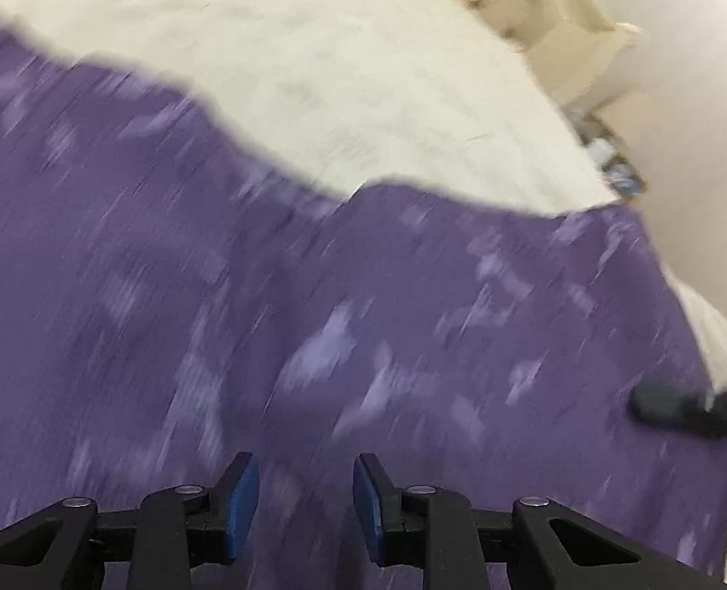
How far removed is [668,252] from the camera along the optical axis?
6.290ft

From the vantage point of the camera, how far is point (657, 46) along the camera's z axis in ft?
5.044

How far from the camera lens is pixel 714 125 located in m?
1.687

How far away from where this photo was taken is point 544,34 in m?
1.551

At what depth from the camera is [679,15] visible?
1439 mm

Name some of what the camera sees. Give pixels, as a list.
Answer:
- purple patterned garment (176, 304)

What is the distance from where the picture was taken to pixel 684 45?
59.63 inches
